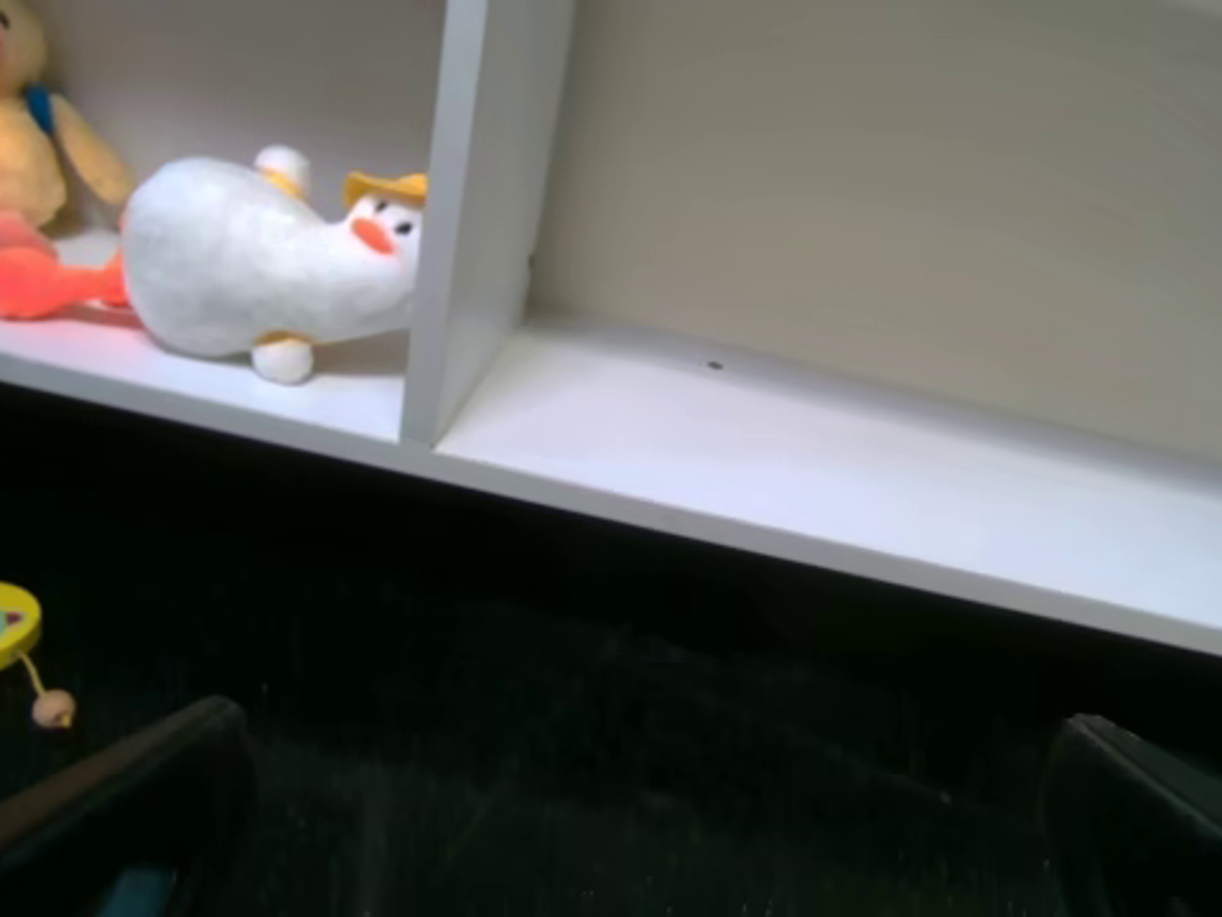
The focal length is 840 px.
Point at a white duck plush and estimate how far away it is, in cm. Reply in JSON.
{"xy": [250, 278], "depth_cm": 31.0}
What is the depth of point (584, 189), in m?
0.448
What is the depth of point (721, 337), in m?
0.483
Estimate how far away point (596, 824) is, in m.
0.289
